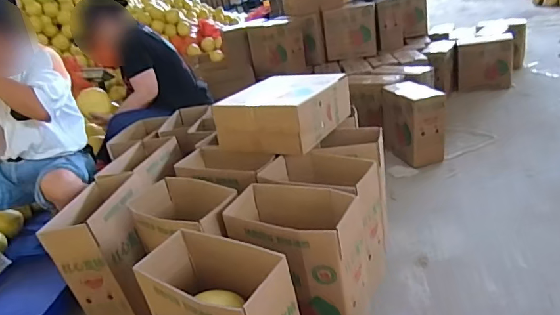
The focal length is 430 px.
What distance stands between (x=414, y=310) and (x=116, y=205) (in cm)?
86.4

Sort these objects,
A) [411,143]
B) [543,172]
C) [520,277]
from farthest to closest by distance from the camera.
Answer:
[411,143], [543,172], [520,277]

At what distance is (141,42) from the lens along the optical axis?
1.89 metres

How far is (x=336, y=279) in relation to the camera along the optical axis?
0.94 m

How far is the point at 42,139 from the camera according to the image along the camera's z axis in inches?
58.74

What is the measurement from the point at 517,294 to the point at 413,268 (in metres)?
0.28

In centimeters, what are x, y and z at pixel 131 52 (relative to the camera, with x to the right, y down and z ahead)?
(-64.5, -45.5, 191.9)

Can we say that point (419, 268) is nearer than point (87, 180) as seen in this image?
Yes

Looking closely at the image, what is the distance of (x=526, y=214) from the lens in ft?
4.49

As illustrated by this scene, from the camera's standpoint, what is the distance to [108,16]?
1930 millimetres

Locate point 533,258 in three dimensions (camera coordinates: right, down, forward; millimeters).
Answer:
(719, 288, 1189)

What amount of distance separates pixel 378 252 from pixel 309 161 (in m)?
0.33

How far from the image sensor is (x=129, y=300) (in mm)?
1192

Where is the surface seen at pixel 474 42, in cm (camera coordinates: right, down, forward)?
(109.1, -63.9, 242.2)

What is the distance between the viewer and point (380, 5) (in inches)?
102.55

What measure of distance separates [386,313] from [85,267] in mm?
808

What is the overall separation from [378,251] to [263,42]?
1596 mm

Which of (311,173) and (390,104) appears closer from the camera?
(311,173)

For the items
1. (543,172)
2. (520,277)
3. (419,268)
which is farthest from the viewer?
(543,172)

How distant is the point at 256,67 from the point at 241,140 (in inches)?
51.00

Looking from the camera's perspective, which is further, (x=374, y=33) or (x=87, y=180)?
(x=374, y=33)

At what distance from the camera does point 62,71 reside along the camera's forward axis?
1.51 metres

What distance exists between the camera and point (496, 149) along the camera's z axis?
184.8cm
